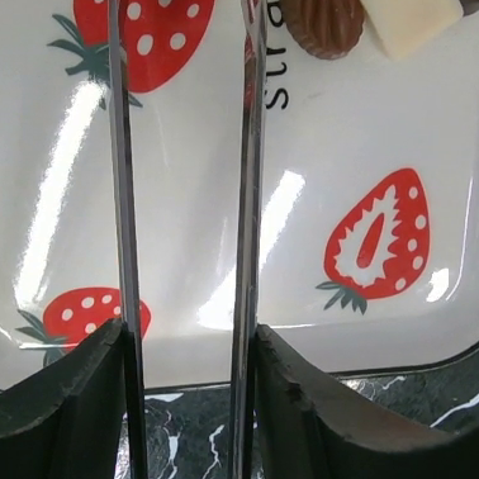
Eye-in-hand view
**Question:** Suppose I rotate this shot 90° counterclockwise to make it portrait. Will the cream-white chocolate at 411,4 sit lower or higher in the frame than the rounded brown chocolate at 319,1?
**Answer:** higher

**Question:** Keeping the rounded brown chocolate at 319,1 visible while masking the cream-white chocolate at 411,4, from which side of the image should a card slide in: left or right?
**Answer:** right

